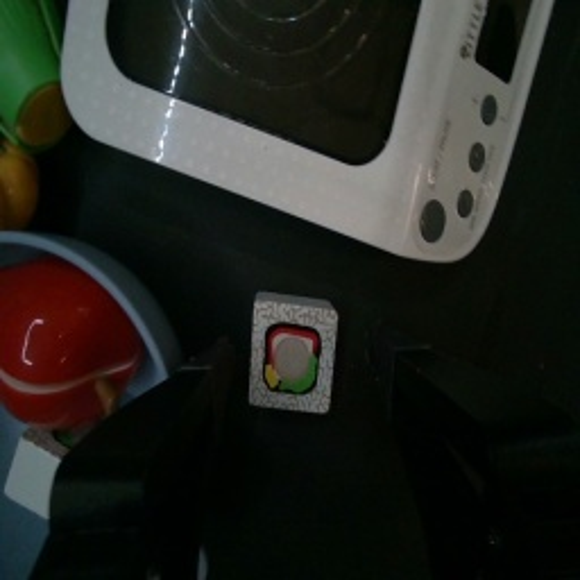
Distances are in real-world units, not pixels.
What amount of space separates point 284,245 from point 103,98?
86mm

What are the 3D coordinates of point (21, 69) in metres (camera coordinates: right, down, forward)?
(-0.101, -0.063, 0.132)

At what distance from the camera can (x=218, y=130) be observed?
0.133m

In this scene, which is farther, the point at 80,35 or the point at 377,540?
the point at 377,540

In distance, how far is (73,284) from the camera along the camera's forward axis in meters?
0.126

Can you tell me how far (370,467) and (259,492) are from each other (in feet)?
0.191

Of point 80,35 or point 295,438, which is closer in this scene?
point 80,35

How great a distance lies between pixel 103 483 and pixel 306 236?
0.118 metres

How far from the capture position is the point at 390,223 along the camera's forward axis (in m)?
0.137

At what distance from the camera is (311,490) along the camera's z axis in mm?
184

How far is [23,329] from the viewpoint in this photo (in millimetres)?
120

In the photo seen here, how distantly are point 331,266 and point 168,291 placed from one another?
0.079 meters

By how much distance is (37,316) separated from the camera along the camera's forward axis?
0.121 m

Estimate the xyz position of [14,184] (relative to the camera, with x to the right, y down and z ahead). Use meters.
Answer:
(-0.110, -0.032, 0.140)

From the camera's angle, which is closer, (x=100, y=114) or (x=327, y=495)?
(x=100, y=114)

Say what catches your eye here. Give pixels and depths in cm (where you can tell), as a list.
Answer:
- black table (182,250): 17.0 cm
- blue bowl (60,431)

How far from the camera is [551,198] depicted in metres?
0.163

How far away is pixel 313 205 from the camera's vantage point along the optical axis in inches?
5.36
